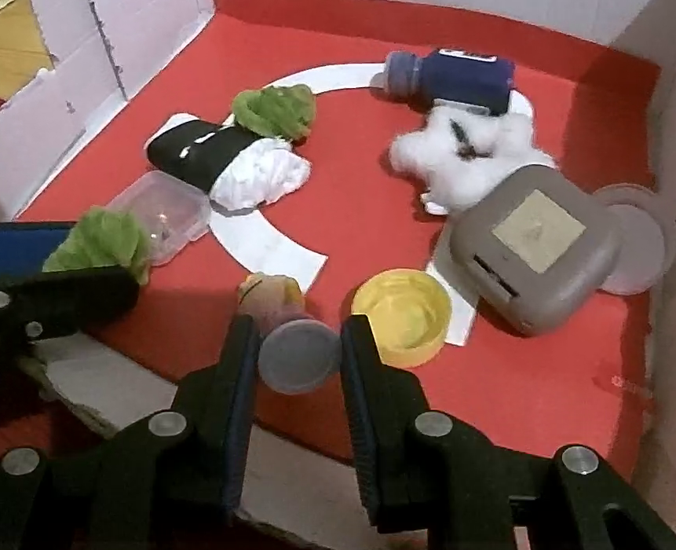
Between the surface at column 316, row 126 and the small doll-headed figurine at column 287, row 328, the one lying at greater depth is the surface at column 316, row 126.
As the crow flies, the surface at column 201, row 304 to the small doll-headed figurine at column 287, row 328 is 6 centimeters.
The depth of the surface at column 201, row 304 is 16 centimeters.
The depth of the surface at column 243, row 539 is 13 centimeters.
In this image, the depth of the surface at column 67, row 245 is roughly 14 centimeters.
